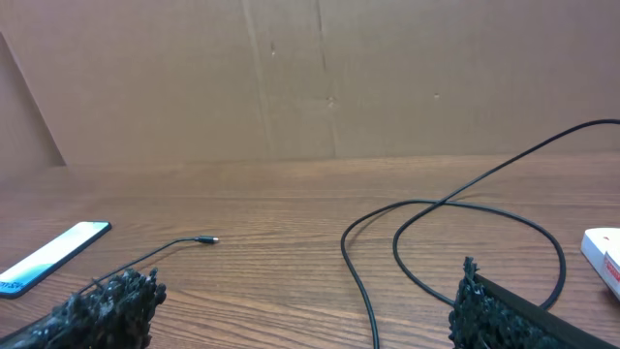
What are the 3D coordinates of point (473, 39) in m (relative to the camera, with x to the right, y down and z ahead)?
(0.265, -0.214, 0.499)

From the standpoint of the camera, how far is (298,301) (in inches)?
12.95

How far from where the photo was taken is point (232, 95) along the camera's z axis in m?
0.668

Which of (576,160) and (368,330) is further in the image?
(576,160)

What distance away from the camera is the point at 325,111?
62.2 centimetres

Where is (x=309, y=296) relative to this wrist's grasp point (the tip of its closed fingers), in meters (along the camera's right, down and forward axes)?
(0.003, 0.096, 0.239)

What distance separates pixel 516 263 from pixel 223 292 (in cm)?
32.1

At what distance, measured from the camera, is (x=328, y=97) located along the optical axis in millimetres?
608

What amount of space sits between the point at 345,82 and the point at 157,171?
492 mm

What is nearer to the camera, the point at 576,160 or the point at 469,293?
the point at 469,293

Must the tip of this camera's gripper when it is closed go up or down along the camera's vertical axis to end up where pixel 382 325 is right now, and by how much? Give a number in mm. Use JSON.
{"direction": "down", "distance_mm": 106}

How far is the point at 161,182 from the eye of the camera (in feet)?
2.258

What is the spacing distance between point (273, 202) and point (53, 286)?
322 millimetres

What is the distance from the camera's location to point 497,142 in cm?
55.3

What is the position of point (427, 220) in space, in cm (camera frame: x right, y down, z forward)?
(16.0, 6.3, 41.8)

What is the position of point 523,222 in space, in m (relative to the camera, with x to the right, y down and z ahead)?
(0.266, 0.061, 0.383)

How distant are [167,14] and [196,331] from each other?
1.980 ft

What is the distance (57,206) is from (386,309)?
709 millimetres

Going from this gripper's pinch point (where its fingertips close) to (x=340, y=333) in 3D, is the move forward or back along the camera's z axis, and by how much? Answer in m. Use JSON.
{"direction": "forward", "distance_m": 0.193}

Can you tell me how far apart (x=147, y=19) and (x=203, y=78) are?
0.537 feet

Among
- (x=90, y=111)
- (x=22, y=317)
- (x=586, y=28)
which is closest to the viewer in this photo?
(x=22, y=317)

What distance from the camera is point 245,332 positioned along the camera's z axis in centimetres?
30.5

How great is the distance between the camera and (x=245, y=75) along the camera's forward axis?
0.639 meters

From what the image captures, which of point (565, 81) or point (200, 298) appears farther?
point (565, 81)

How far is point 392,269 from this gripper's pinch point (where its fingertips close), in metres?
0.281

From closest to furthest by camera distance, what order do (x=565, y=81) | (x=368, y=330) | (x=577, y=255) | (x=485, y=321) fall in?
1. (x=485, y=321)
2. (x=368, y=330)
3. (x=577, y=255)
4. (x=565, y=81)

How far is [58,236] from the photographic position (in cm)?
54.1
